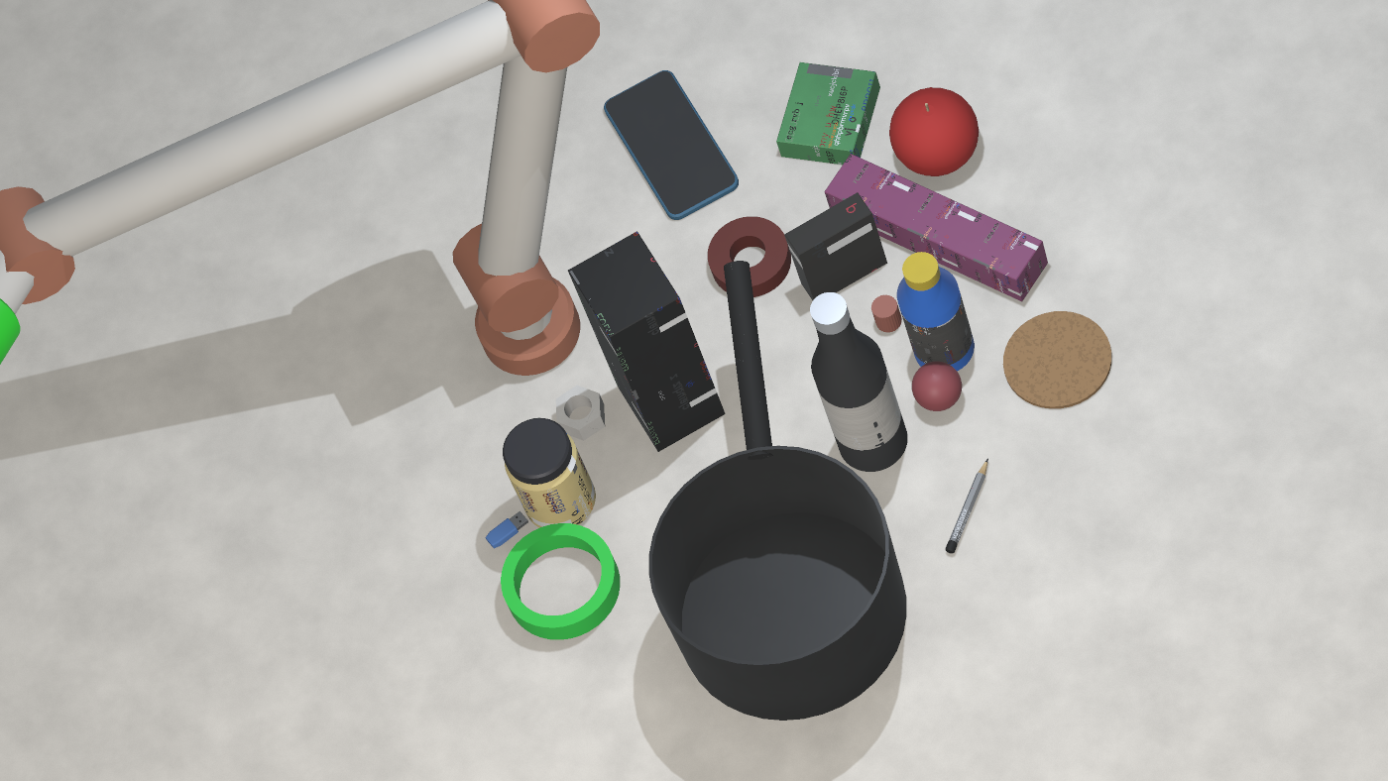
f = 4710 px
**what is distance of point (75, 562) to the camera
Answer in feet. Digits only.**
13.5

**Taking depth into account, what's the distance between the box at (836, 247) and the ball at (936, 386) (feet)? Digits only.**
0.5

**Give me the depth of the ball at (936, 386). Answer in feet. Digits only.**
13.1

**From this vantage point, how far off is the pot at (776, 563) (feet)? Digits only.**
13.0

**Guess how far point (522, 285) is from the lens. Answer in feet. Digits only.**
13.1

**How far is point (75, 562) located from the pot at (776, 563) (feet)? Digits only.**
2.0

